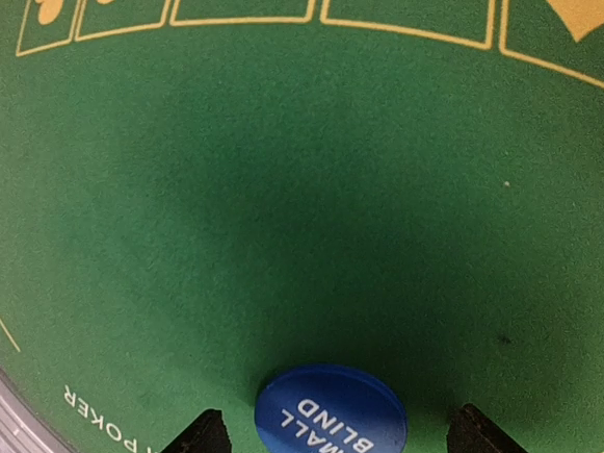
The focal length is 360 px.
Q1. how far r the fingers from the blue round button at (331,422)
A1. Roughly 0.6 centimetres.

